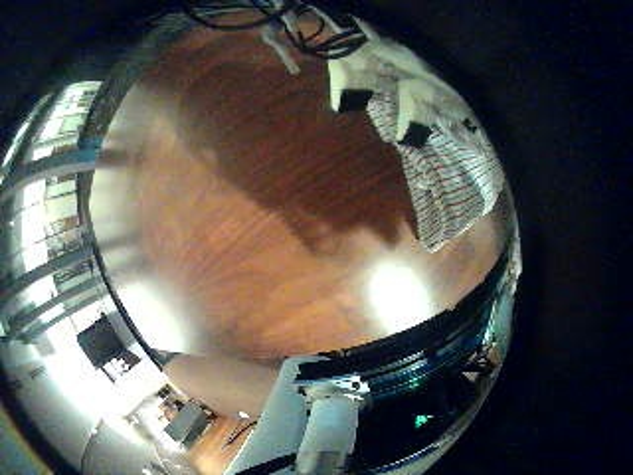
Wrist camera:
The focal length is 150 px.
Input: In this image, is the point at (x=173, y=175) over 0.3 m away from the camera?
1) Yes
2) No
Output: 2) No
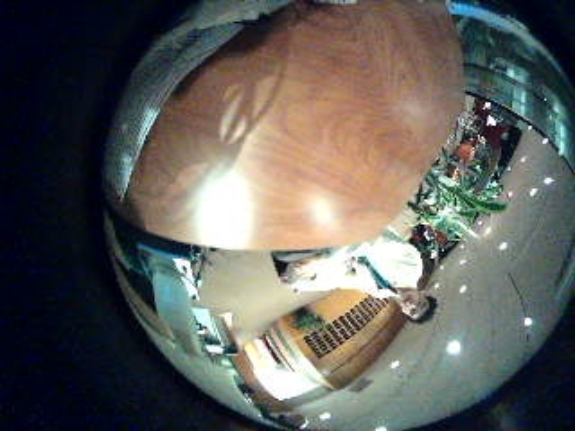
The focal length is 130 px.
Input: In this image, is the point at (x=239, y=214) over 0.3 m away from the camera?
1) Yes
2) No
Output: 2) No
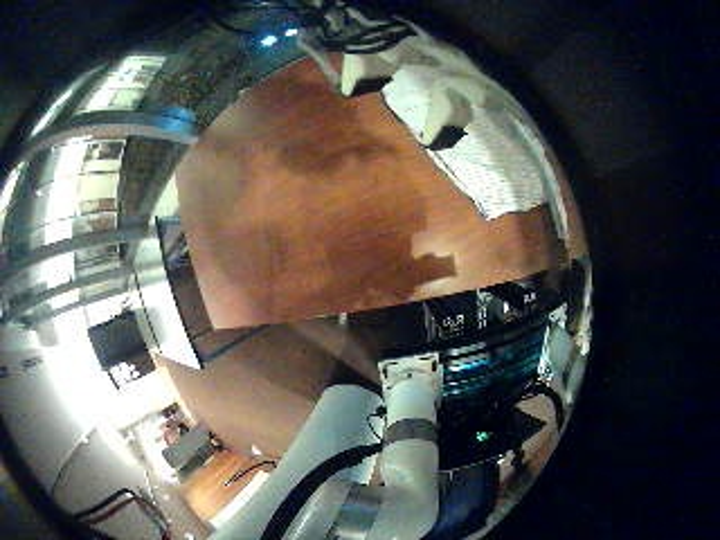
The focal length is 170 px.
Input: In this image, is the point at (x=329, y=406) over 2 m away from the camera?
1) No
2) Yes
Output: 1) No
